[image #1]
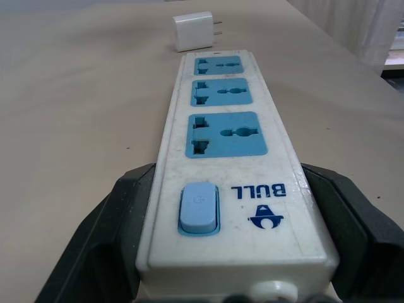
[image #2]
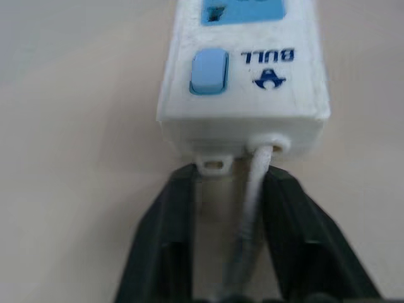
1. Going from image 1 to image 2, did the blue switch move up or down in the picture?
Up.
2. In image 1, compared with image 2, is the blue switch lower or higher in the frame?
Lower.
